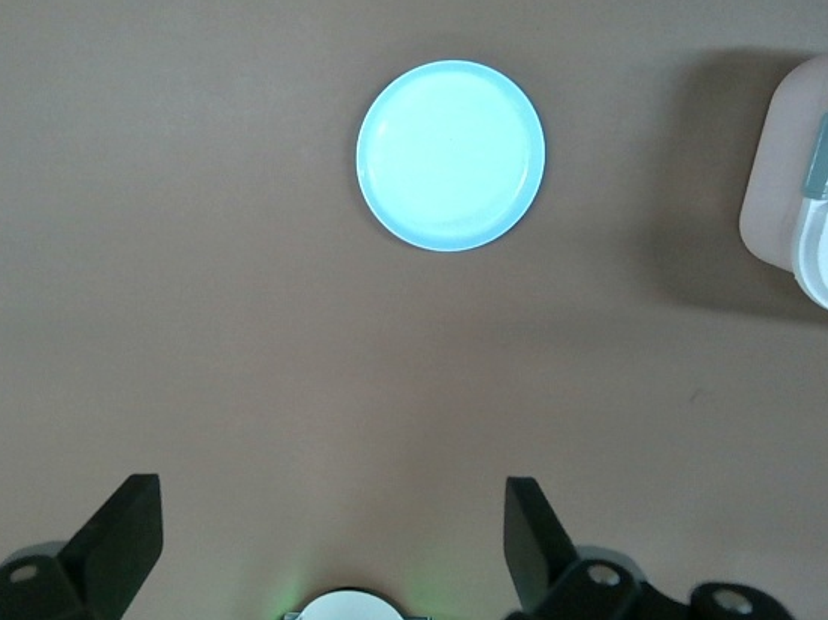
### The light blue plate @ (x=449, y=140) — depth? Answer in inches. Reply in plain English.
From the lens, the light blue plate @ (x=449, y=140) is about 23.0 inches away.

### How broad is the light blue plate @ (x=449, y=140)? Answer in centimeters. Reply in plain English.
The breadth of the light blue plate @ (x=449, y=140) is about 18.4 centimeters.

